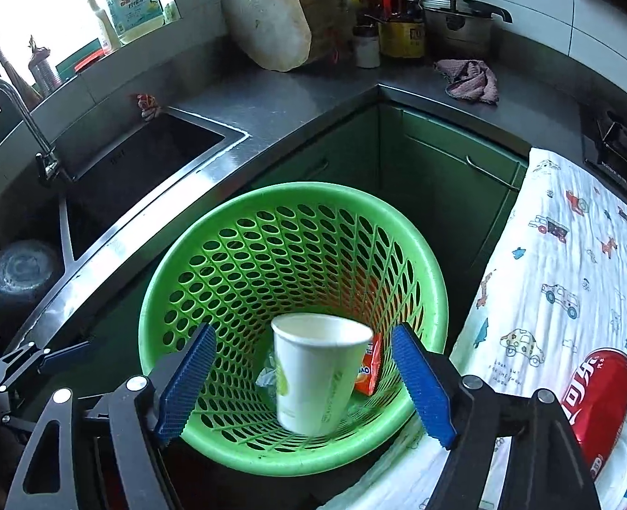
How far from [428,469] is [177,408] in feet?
0.564

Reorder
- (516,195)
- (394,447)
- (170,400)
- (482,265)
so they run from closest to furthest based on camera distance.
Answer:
(170,400), (394,447), (516,195), (482,265)

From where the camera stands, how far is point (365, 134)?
561 millimetres

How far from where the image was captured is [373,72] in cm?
53.9

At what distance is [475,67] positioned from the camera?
436 mm

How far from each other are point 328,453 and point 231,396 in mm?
173

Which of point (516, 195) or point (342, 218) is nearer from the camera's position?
point (342, 218)

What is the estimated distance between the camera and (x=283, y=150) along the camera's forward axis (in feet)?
1.381

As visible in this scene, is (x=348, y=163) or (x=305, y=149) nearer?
(x=305, y=149)

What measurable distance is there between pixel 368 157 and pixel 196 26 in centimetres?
63.3

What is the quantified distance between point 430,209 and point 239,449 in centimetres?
63.7

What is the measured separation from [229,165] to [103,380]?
427 millimetres

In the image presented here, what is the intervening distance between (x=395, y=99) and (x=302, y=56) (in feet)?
0.727

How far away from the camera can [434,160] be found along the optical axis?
21.22 inches

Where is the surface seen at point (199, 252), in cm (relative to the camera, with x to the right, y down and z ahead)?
(-12.2, -0.3, 28.8)

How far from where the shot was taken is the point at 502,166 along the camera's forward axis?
0.420m

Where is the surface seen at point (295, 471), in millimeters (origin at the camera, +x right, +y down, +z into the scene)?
(-10, 139, 143)

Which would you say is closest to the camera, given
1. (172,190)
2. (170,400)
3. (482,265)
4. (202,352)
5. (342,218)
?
(170,400)

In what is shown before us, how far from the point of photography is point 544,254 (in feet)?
0.714

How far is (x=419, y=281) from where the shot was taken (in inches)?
8.94

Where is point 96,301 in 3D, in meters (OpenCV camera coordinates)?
(-0.292, 0.064, 0.299)

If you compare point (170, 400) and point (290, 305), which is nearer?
point (170, 400)

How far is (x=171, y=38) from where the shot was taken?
0.544 meters
